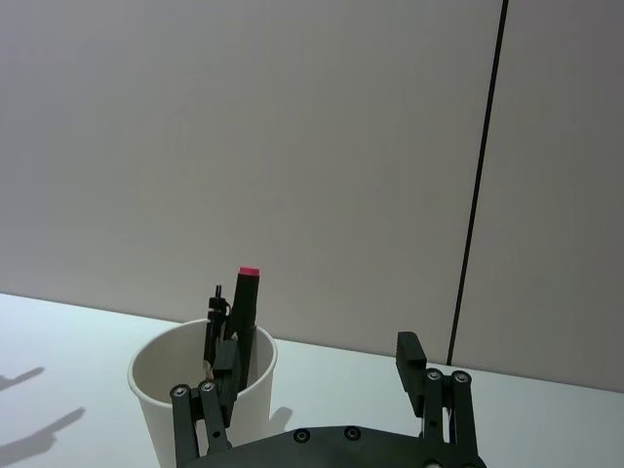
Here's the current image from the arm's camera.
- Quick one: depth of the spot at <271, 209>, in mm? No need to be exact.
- around 402 mm
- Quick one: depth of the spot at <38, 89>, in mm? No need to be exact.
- around 422 mm
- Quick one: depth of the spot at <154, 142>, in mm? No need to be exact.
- around 409 mm
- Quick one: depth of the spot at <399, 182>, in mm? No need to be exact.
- around 361 mm
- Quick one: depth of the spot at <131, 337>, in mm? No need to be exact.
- around 450 mm
